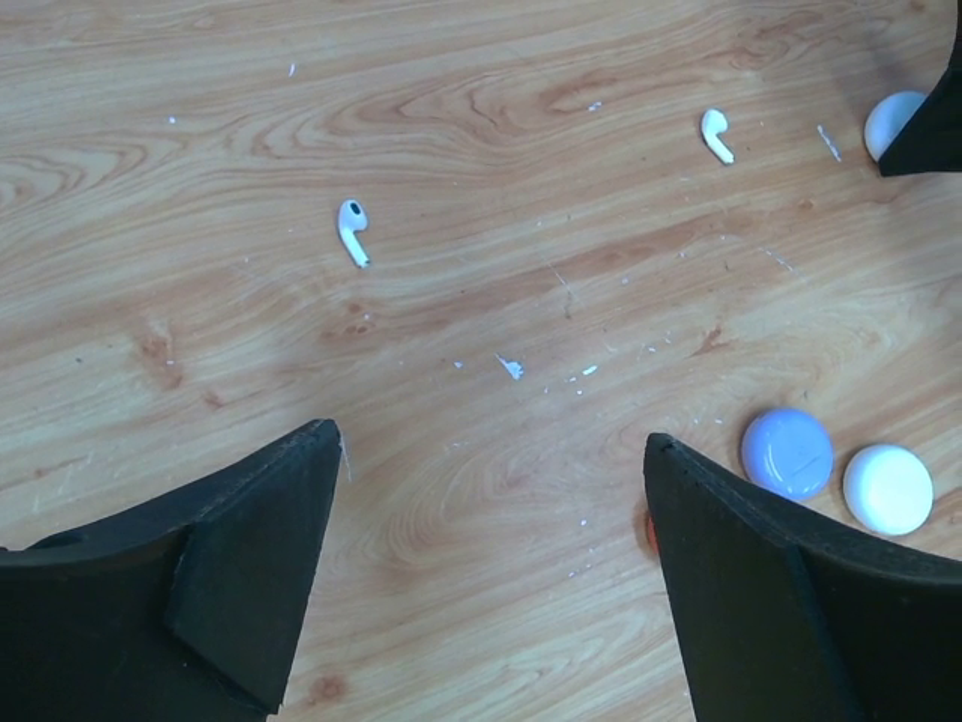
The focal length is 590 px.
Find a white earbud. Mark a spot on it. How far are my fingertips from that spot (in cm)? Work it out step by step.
Where the fingertips would meet: at (487, 439), depth ≈ 14.9 cm
White earbud: at (352, 218), depth ≈ 29.2 cm
Forward = object depth - fingertip depth = 29.2 - 14.9 = 14.3 cm
Right of the fingertips ≈ -6.8 cm
Down from the fingertips ≈ -9.2 cm
Total distance = √(forward² + right² + down²) = √(14.3² + (-6.8)² + (-9.2)²) = 18.3 cm
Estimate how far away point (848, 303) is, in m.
0.352
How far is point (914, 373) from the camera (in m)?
0.355
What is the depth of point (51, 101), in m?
0.275
